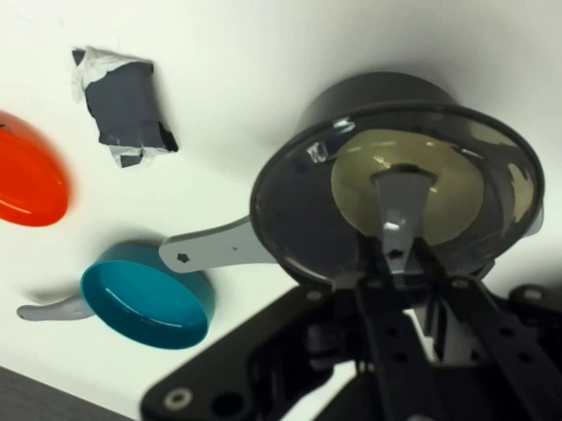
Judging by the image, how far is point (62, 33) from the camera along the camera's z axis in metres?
0.266

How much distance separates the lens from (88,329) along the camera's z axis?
469 millimetres

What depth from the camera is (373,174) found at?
13.5cm

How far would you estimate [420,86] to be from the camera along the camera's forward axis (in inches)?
8.63

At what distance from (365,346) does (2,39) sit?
0.975 ft

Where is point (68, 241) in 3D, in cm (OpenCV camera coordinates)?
(-18.4, 2.7, 38.8)

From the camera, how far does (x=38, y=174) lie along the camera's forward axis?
1.116 feet

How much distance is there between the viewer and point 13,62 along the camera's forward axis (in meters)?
0.286

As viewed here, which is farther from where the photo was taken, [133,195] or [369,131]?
[133,195]

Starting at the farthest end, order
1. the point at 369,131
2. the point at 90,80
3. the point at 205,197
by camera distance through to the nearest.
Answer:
the point at 205,197
the point at 90,80
the point at 369,131

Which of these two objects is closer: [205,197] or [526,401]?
[526,401]

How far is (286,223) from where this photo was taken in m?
0.151

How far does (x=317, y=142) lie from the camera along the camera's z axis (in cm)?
13.3

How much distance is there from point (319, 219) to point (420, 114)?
4.8 centimetres

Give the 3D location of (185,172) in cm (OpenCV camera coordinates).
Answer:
(-6.7, -2.7, 31.0)

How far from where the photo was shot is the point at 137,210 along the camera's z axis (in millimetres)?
345

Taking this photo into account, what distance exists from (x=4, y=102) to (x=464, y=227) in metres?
0.311

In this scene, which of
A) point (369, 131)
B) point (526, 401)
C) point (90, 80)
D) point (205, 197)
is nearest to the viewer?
point (526, 401)

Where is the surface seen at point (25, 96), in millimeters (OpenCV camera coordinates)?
(-171, -76, 302)

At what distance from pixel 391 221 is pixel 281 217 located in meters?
0.038

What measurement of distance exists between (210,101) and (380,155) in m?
0.165
